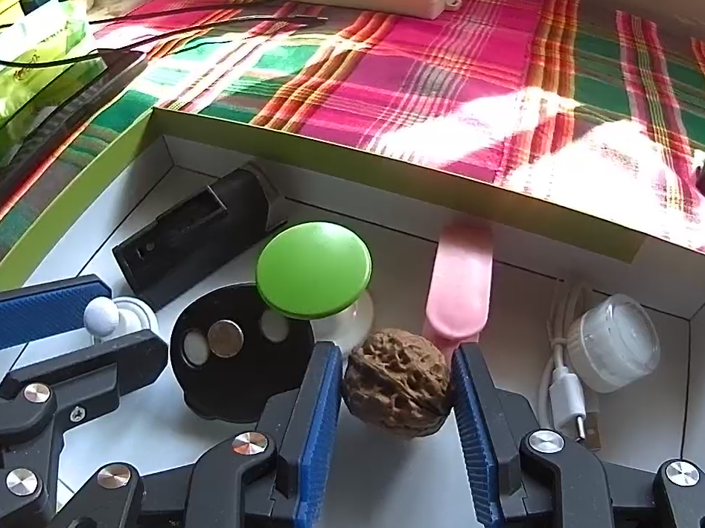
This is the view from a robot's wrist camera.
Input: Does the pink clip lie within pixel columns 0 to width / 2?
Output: no
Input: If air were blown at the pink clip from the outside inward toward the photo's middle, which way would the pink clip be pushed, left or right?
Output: left
